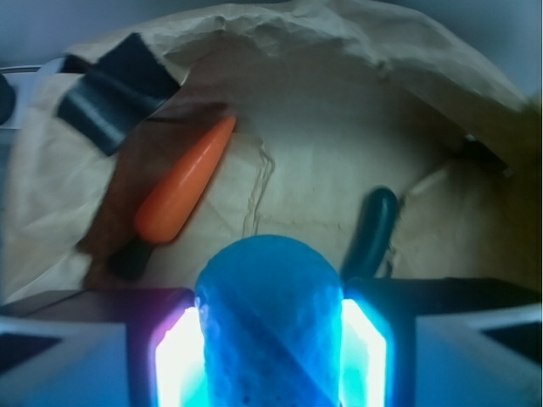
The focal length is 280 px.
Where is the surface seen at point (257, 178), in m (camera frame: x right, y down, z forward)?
(0.000, -0.021, 0.201)

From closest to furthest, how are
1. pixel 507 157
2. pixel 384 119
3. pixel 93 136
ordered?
pixel 93 136, pixel 507 157, pixel 384 119

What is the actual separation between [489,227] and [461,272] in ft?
0.124

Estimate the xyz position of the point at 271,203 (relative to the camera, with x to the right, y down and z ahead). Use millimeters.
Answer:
(9, -3, 203)

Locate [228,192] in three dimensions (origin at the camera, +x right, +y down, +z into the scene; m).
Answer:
(-0.021, -0.010, 0.200)

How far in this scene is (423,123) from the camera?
18.6cm

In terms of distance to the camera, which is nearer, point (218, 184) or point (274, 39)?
point (274, 39)

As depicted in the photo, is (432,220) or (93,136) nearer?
(93,136)

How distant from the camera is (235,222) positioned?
0.657 ft

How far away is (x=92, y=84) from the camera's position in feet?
0.249

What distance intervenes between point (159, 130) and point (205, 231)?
7.8 cm

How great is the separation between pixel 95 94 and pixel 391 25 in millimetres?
109

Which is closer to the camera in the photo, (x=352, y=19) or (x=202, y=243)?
(x=352, y=19)

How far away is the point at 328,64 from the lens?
0.152 metres

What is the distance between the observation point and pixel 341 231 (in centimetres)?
20.6

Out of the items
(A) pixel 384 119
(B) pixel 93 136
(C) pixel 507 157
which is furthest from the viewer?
(A) pixel 384 119

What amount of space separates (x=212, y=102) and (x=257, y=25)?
3.97 inches

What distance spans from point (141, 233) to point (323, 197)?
0.423ft

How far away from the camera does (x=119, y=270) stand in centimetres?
18.9

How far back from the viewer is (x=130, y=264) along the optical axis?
0.189 meters

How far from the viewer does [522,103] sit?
0.316 feet

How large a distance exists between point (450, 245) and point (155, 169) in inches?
8.73

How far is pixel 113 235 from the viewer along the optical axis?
0.612 ft
